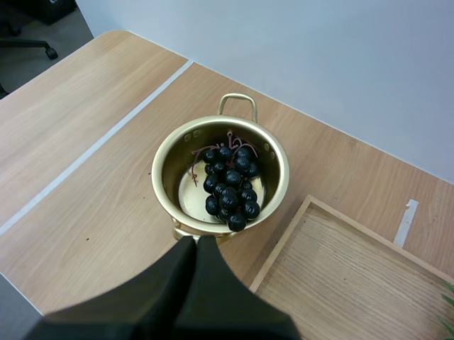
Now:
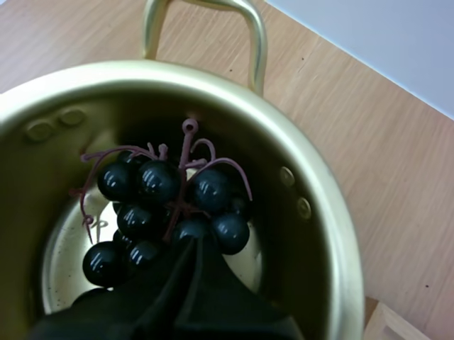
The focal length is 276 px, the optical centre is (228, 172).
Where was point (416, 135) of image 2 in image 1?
[330, 141]
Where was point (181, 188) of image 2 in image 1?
[232, 156]
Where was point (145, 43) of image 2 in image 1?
[219, 110]
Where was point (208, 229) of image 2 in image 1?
[242, 167]
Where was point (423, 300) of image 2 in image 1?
[334, 203]
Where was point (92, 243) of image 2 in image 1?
[196, 185]
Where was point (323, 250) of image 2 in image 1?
[277, 162]
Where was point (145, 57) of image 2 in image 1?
[219, 114]
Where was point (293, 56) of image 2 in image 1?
[272, 113]
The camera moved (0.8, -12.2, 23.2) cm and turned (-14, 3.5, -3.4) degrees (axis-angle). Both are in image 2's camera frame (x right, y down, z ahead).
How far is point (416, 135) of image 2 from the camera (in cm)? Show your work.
Match in image 1: (330, 141)
Lens distortion: small
Corrected for the turn = (330, 141) rotated by (14, -3.5, 3.4) degrees = (320, 77)
Shift in x = 320 − 416 = -96 px
Pixels from centre = 320 − 228 = 92 px
Depth = (focal length × move right − pixels from centre × move ahead) / shift = (276 × 0.8 − 92 × 23.2) / (-96) = (220.8 − 2134.4) / (-96) = -1913.6 / (-96) = 19.9 cm
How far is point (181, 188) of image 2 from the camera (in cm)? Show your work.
Match in image 1: (232, 156)
Lens distortion: small
Corrected for the turn = (232, 156) rotated by (14, -3.5, 3.4) degrees = (218, 86)
Shift in y = 86 − 188 = -102 px
Pixels from centre = 86 − 172 = -86 px
Depth = (focal length × move down − pixels from centre × move ahead) / shift = (276 × (-12.2) − (-86) × 23.2) / (-102) = (-3367.2 − (-1995.2)) / (-102) = -1372 / (-102) = 13.5 cm
